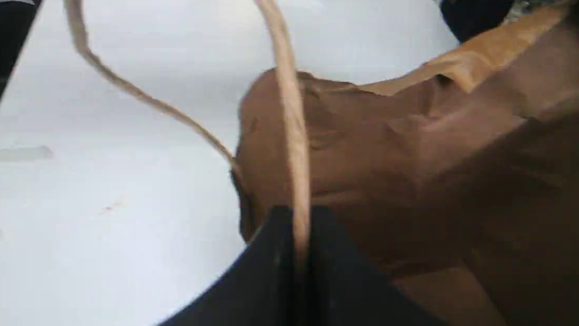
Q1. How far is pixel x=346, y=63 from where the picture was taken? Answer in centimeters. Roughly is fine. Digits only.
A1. 70

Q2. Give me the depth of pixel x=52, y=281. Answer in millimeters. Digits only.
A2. 412

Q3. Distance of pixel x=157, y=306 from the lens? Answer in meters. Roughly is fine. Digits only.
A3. 0.40

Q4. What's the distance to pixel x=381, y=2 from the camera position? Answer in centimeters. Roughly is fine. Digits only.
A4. 88

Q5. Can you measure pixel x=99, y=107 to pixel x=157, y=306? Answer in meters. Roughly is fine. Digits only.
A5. 0.28

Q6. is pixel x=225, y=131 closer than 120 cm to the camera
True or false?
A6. true

